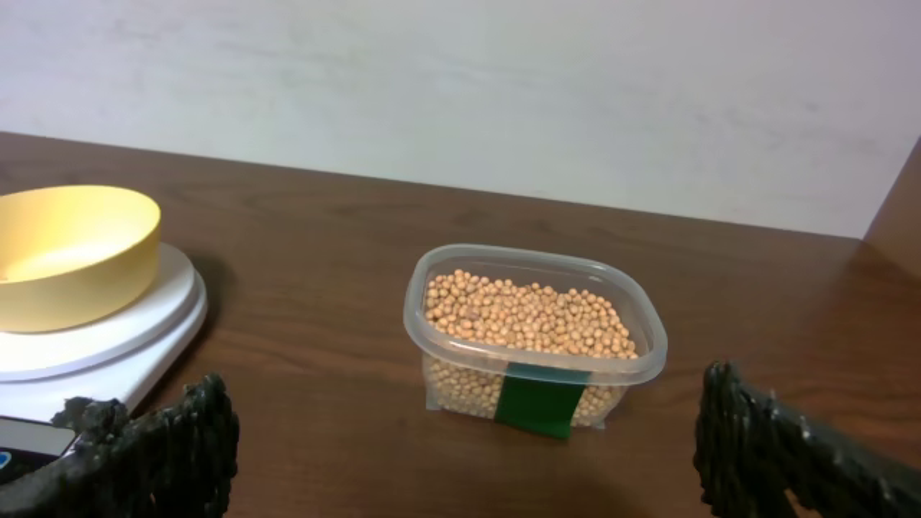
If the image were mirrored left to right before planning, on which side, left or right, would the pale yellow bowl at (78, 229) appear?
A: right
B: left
A
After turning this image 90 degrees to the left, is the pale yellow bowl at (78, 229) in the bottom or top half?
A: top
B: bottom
B
